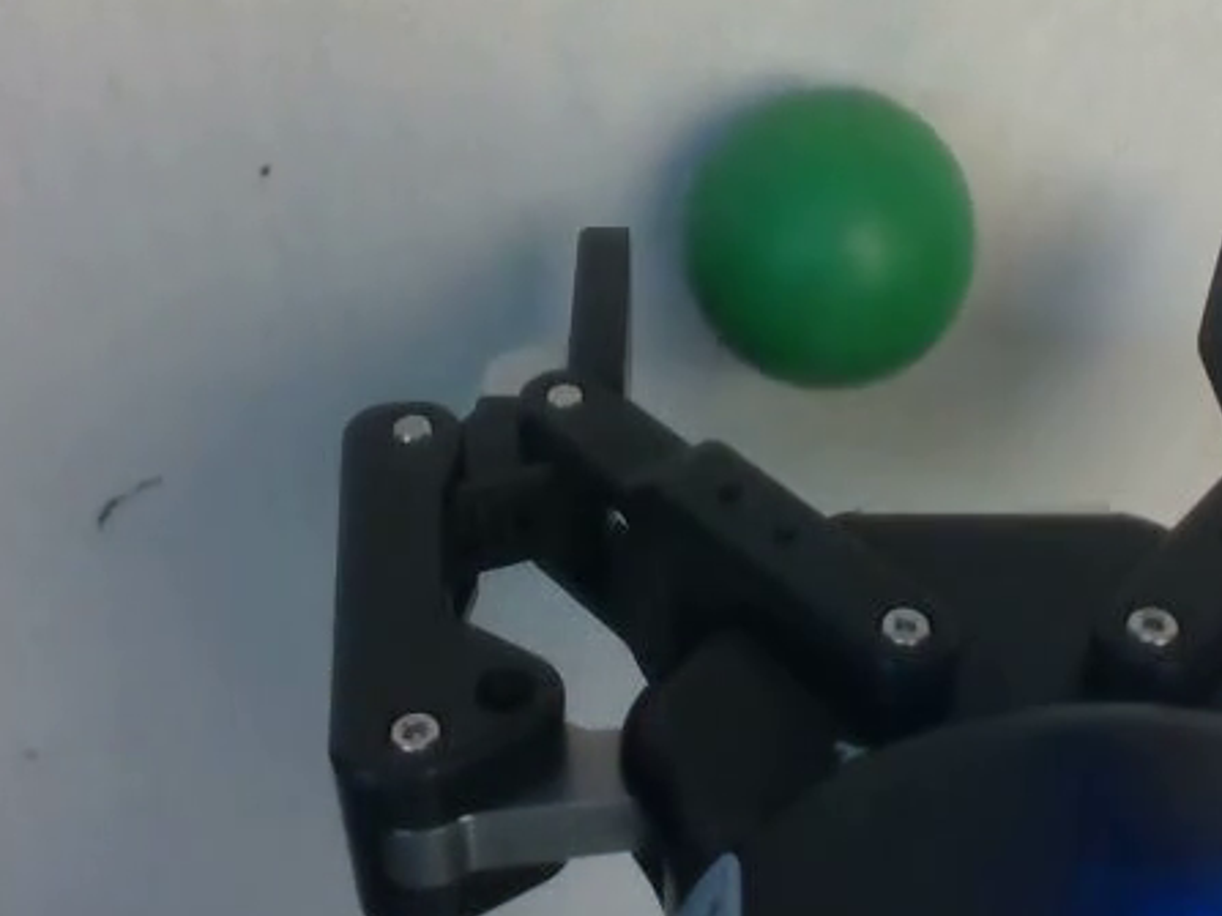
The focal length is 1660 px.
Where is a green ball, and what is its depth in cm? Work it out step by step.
Pixel: (829, 209)
Opposite edges: (829, 88), (829, 384)
Apparent size = 384 - 88 = 296 px
Real size: about 4.2 cm
Depth = focal length * real size / apparent size = 1660 * 4.2 / 296 = 23.6 cm
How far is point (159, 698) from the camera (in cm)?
32.3
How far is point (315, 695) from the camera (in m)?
0.33
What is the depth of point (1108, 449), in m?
0.30
